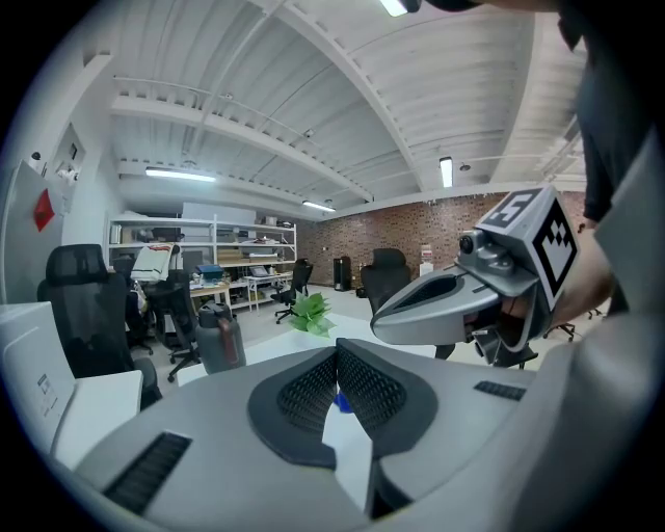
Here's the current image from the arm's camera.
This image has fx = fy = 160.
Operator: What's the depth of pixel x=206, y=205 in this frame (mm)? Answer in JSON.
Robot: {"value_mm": 3310}
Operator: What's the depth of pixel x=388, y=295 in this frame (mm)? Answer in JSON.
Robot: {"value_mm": 1205}
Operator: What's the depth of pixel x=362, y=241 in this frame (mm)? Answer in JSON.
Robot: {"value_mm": 4806}
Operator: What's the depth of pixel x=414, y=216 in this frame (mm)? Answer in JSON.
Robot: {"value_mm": 3888}
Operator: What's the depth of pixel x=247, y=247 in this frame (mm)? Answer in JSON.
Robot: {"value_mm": 3233}
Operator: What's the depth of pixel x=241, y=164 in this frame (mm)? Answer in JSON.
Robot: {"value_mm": 2427}
